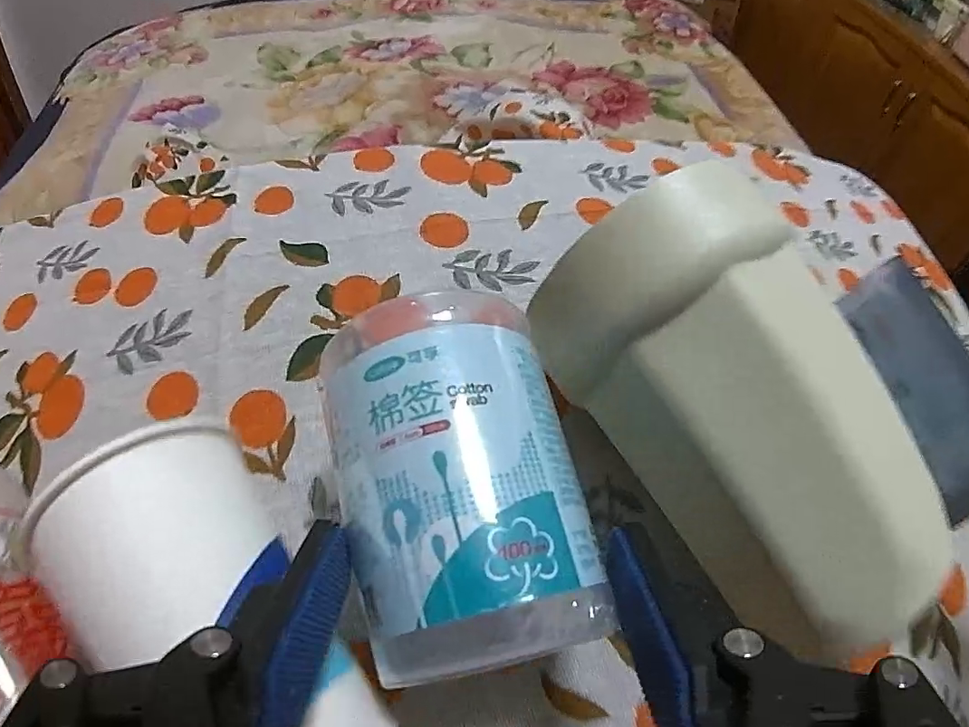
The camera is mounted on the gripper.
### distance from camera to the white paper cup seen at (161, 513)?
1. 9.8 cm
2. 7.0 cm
1. 9.8 cm

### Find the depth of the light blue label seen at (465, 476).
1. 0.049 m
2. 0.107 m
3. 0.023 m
2. 0.107 m

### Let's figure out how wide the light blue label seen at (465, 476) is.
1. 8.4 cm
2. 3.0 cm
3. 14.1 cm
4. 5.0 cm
4. 5.0 cm

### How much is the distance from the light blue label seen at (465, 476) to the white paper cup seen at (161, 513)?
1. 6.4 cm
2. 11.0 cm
1. 6.4 cm

